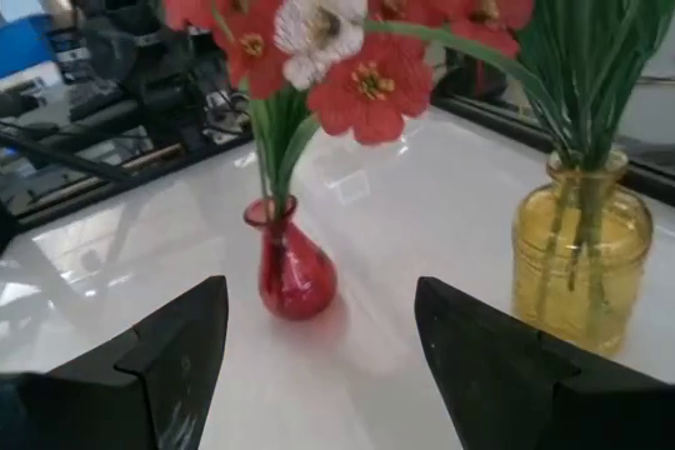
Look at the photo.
If they were exactly equal in size, which would fill more of the frame: the red vase at (294, 275) or the yellow vase at (580, 268)?
The yellow vase.

If the red vase at (294, 275) were packed so it is in the same image column as the yellow vase at (580, 268), would that mean pushing it left?
No.

Sweeping your eyes left to right across the picture, which one do you see second, the yellow vase at (580, 268) or the red vase at (294, 275)?
The yellow vase.

Would an on-camera flash light the red vase at (294, 275) more strongly than the yellow vase at (580, 268)?
No.

